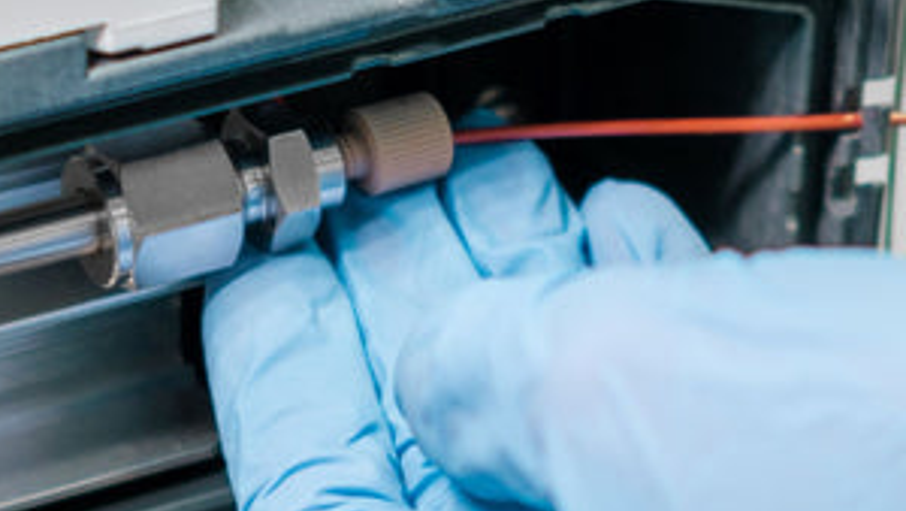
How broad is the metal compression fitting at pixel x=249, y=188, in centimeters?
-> 1.6 centimeters
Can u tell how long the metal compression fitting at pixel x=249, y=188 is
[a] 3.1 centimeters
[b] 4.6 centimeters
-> [b] 4.6 centimeters
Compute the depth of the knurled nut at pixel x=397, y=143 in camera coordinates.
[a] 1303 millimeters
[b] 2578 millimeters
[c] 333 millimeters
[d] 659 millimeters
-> [c] 333 millimeters
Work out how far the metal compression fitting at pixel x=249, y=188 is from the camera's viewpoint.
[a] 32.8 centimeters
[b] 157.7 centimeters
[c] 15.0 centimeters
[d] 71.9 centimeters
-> [a] 32.8 centimeters
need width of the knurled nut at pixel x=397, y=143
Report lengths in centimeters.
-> 1.0 centimeters
